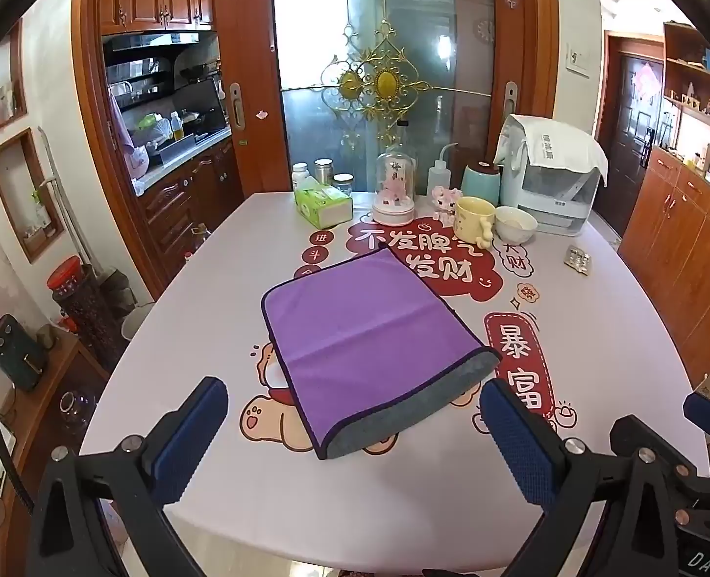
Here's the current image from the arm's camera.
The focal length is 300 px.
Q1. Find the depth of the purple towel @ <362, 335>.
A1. About 0.467 meters.

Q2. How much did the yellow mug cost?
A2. I can't tell what the mug cost from a photo.

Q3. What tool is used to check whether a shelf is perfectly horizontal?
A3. A spirit level

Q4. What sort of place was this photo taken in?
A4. It looks like the inside of a home, with a kitchen visible through a doorway.

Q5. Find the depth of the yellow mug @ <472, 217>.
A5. I'd say 0.613 meters.

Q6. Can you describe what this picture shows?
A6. Two dark gripper arms with blue pads reach toward a purple cloth with a folded grey corner, lying on a table with cups, containers and ornaments at the far side.

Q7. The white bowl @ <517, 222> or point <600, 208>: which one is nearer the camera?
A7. Going with the white bowl @ <517, 222>.

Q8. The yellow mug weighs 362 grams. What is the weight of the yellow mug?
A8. The yellow mug weighs 362 grams.

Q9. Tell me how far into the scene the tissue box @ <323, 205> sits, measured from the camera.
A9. Estimated at 0.685 meters.

